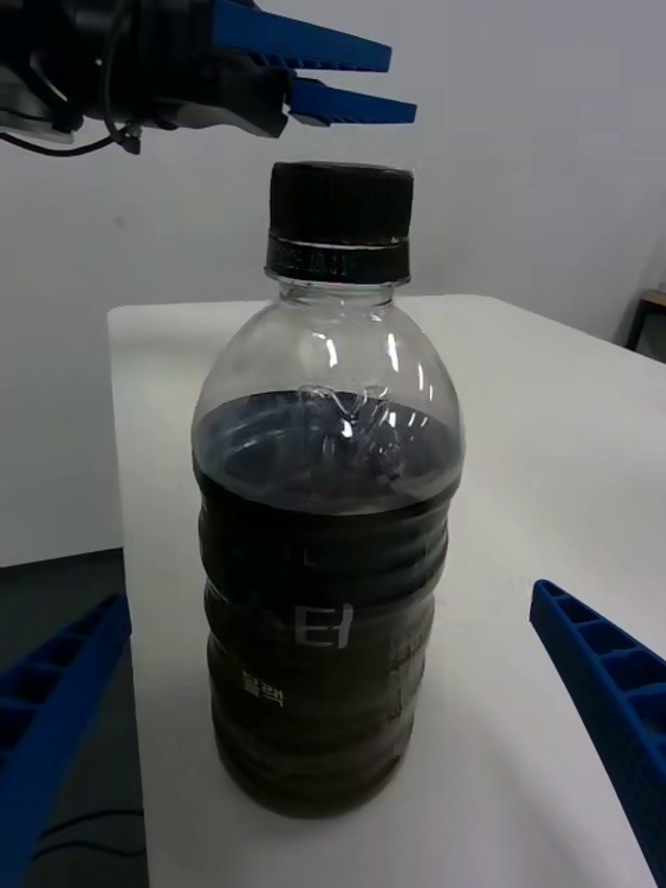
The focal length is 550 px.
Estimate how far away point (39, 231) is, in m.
1.104
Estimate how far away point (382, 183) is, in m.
0.104
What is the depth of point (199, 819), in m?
0.167
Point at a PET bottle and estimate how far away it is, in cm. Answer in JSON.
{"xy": [329, 527], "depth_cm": 11.4}
